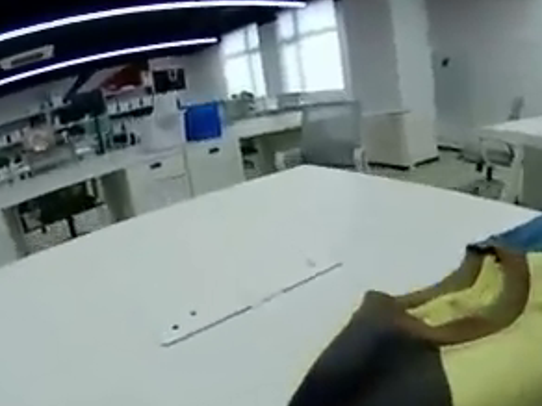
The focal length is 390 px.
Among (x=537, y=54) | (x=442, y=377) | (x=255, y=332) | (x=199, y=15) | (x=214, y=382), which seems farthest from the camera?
(x=199, y=15)

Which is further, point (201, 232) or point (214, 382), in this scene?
point (201, 232)

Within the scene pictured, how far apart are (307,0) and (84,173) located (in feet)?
16.72

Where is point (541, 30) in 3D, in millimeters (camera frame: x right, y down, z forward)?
(3199, -2258, 3577)

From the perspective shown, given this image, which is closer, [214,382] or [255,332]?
[214,382]

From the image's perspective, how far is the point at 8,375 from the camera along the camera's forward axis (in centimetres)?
40.2

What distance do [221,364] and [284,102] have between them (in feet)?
18.26

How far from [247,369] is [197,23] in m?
7.18

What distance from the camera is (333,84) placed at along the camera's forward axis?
5717 mm

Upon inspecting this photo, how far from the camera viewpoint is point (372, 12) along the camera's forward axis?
167.23 inches

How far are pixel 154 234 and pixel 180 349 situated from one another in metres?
0.47

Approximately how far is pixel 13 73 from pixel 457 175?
6.49 m

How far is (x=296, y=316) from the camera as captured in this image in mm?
474

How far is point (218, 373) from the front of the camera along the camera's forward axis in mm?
386

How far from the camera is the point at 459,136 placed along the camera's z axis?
192.53 inches

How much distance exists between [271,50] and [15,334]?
679.5 centimetres

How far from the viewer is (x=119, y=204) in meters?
2.58

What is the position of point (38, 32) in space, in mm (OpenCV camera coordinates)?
(-3299, -2616, 4550)

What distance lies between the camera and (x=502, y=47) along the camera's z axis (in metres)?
4.07

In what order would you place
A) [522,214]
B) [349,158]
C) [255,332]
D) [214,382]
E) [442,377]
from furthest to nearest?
[349,158] → [522,214] → [255,332] → [214,382] → [442,377]

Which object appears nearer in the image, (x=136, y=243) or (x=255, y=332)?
(x=255, y=332)

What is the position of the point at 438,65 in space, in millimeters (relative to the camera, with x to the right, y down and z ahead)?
(2299, -1993, 4887)

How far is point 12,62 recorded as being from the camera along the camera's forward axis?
4.89 meters
